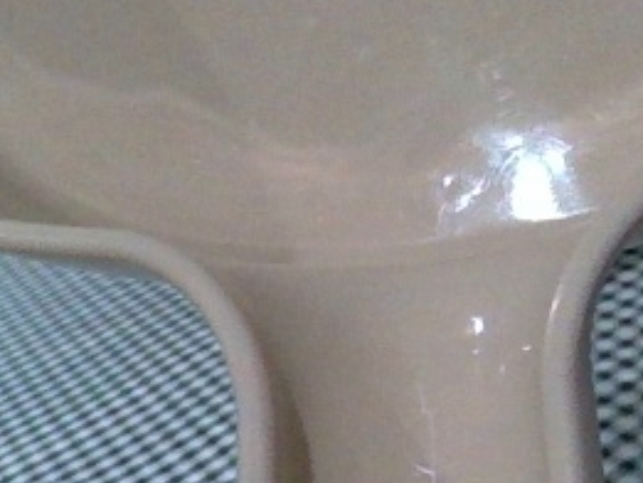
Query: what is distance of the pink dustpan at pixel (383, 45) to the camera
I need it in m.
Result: approximately 0.162 m
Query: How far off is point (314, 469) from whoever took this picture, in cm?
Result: approximately 8.6 cm
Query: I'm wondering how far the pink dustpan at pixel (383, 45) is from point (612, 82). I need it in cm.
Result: approximately 3.6 cm
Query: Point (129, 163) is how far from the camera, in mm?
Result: approximately 167 mm
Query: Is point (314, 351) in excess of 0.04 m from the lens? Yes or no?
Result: yes
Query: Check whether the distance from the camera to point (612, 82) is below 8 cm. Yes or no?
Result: no
